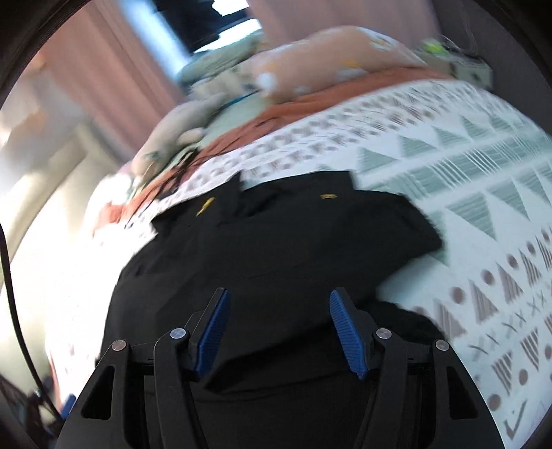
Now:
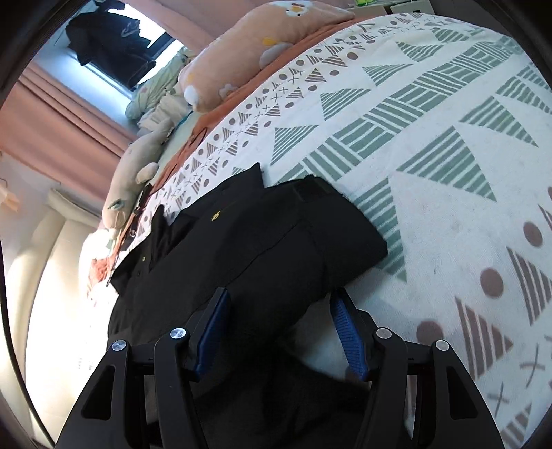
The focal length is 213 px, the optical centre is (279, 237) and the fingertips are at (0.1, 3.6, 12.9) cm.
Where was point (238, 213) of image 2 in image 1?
[351, 203]
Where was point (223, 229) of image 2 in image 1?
[334, 211]
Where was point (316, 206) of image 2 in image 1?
[410, 213]
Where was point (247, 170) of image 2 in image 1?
[341, 171]
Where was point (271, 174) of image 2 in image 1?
[362, 182]
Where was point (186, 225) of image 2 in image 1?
[271, 195]
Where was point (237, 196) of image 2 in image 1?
[343, 188]
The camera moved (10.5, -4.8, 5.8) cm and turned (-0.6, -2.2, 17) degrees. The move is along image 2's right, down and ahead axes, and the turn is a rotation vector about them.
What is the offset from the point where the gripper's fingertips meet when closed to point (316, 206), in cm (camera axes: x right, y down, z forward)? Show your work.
In image 1: (410, 213)
Lens distortion: too large to triangulate
Estimated depth ≈ 13.6 cm
Right of the camera = (x − centre x) × depth / focal length = (316 − 279) × 13.6 / 213 = 2.4 cm
Down from the camera = (y − centre y) × depth / focal length = (206 − 237) × 13.6 / 213 = -2.0 cm
Offset = (right, down, depth) − fingertips = (2.4, -2.0, 13.6) − (0.1, 3.6, 12.9) = (2.3, -5.6, 0.7) cm
Would closing now pinch that exact spot? no
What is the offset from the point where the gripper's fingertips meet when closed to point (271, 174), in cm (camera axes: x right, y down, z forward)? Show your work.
In image 1: (362, 182)
Lens distortion: too large to triangulate
Estimated depth ≈ 21.7 cm
Right of the camera ≈ -0.8 cm
Down from the camera ≈ -6.6 cm
Offset = (right, down, depth) − fingertips = (-0.8, -6.6, 21.7) − (0.1, 3.6, 12.9) = (-0.9, -10.2, 8.8) cm
Would closing now pinch that exact spot? no
